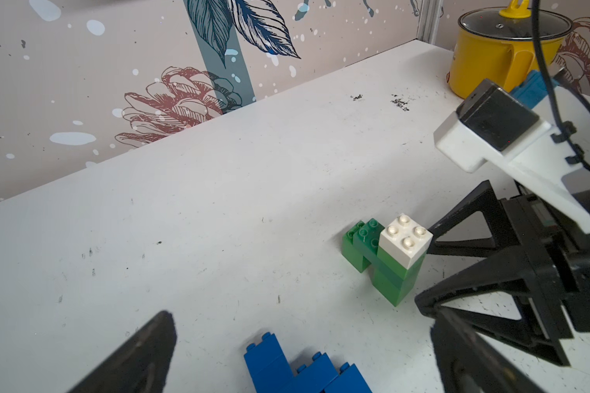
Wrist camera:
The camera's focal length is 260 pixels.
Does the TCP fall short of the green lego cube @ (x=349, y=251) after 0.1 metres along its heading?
yes
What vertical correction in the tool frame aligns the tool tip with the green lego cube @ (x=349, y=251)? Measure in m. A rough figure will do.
down: 0.13 metres
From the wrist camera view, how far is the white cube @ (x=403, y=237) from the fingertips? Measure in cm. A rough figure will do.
16 centimetres
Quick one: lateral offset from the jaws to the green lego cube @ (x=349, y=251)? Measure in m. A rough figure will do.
right: 0.06 metres
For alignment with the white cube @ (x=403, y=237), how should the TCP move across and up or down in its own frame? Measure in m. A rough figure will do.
right: 0.09 metres, then down: 0.06 metres
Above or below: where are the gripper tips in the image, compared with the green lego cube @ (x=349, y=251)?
below
